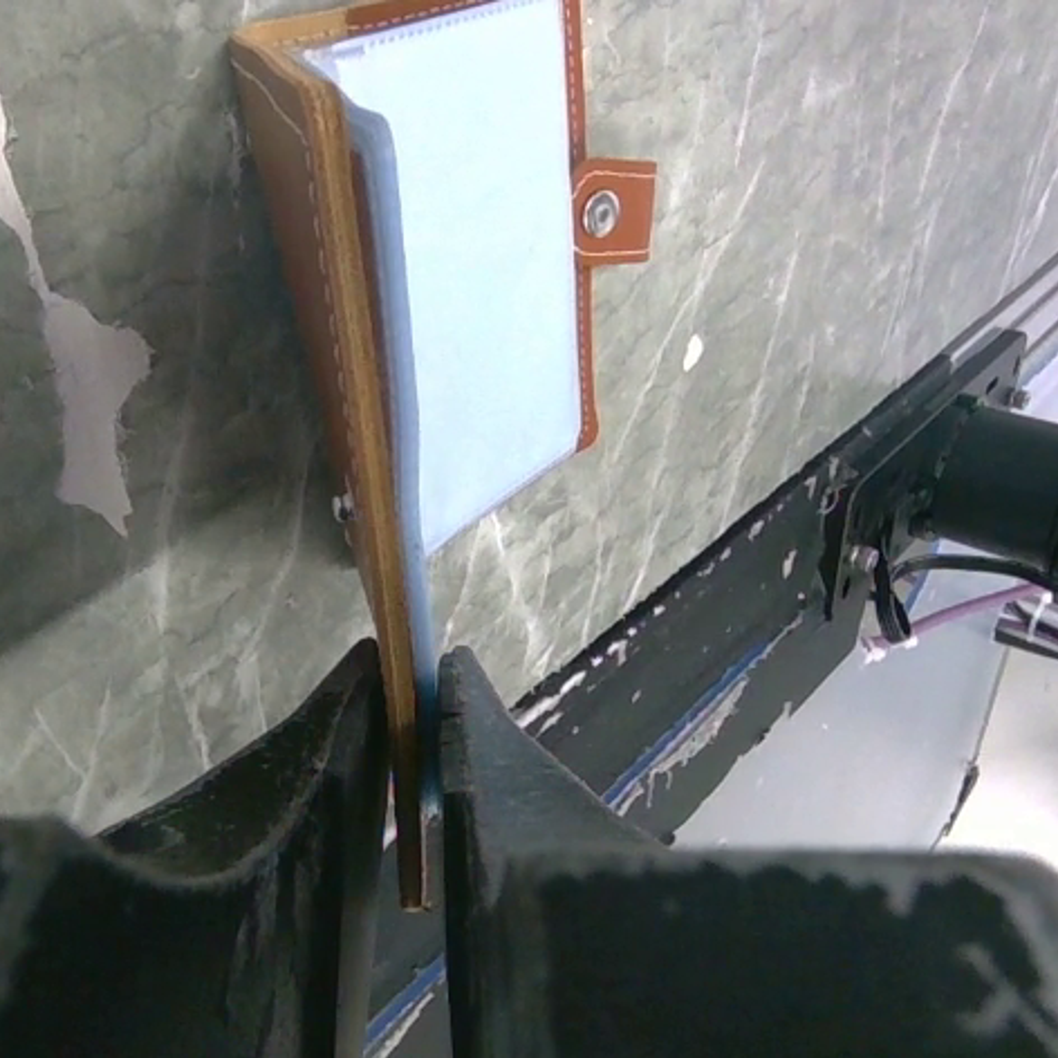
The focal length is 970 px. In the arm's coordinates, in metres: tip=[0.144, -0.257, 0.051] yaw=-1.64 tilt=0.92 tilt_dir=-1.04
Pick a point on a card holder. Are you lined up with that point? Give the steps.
Card holder: pixel (447, 207)
Spot straight below the gripper: (234, 565)
Offset right in the picture ≈ 0.038 m
Offset up in the picture ≈ 0.062 m
Picture right, in the arm's axes = (cos(yaw), sin(yaw)) = (cos(-1.64), sin(-1.64)) = (-0.069, -0.998)
Picture up, in the arm's axes = (-sin(yaw), cos(yaw)) = (0.998, -0.069)
Move = offset right * picture right + offset up * picture up = 0.038 * (-0.069, -0.998) + 0.062 * (0.998, -0.069) = (0.059, -0.042) m
Target = tip + move = (0.144, -0.257) + (0.059, -0.042) = (0.203, -0.299) m
Length of the move = sqrt(0.059^2 + (-0.042)^2) = 0.072 m
Lined up (within 0.02 m)? 0.072 >= 0.02, so no
